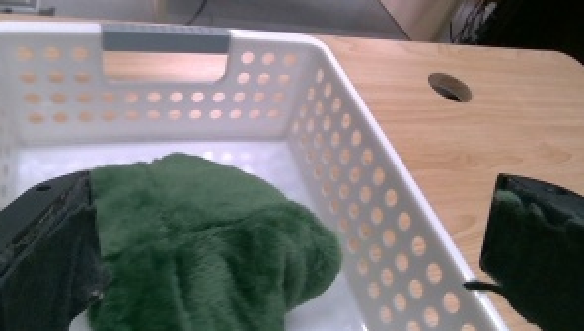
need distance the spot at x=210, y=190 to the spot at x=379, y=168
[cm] Looks like 9.5 cm.
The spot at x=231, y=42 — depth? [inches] Looks like 10.8 in.
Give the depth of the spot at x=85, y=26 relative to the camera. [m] The camera is 0.238 m from the spot at x=85, y=26.
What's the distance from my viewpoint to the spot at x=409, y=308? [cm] Approximately 22.1 cm.
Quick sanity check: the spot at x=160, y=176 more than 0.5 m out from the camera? No.
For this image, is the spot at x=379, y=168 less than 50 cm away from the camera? Yes.
